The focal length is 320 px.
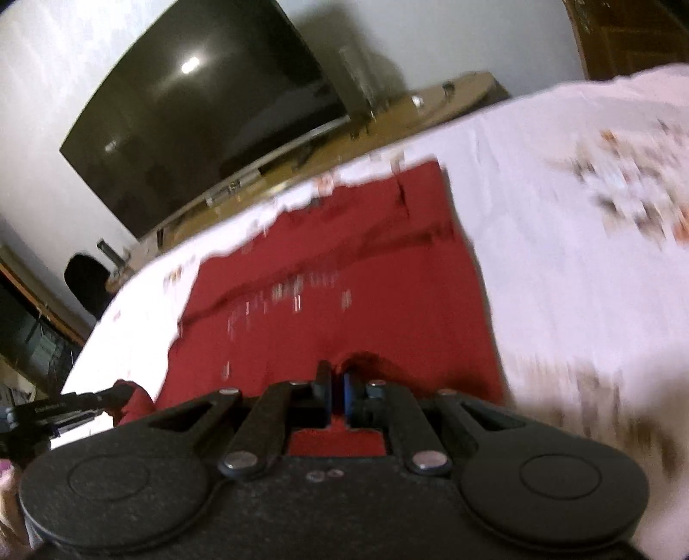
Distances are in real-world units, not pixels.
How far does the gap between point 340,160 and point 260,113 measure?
334 mm

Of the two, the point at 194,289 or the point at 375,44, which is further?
the point at 375,44

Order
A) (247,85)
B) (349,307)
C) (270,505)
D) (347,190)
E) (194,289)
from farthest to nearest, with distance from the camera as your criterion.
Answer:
(247,85)
(194,289)
(347,190)
(349,307)
(270,505)

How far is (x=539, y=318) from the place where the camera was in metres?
0.218

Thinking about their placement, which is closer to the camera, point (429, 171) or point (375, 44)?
point (429, 171)

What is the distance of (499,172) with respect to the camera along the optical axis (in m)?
0.350

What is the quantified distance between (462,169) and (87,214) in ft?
7.075

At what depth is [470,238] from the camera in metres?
0.310

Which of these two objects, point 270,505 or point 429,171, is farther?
point 429,171

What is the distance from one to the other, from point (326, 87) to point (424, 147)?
53.1 centimetres

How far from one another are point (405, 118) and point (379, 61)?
327 mm

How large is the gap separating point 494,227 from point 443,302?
4.79 inches

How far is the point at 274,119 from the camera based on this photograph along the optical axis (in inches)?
35.67

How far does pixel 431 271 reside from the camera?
0.903 feet

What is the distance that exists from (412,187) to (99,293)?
250.1 cm

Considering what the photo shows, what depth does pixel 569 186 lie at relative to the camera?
0.277 metres

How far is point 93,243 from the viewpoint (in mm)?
1748

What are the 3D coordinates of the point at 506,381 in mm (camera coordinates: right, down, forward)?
(122, 66, 202)

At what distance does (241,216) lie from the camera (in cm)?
66.8

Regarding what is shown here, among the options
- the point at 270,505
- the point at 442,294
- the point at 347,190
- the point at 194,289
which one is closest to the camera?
the point at 270,505

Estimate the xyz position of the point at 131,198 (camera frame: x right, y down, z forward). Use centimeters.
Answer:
(-90.7, -40.6, 116.7)

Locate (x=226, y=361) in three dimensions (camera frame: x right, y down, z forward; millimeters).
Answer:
(-125, 80, 343)

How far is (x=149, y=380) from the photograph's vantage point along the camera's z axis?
0.435 meters
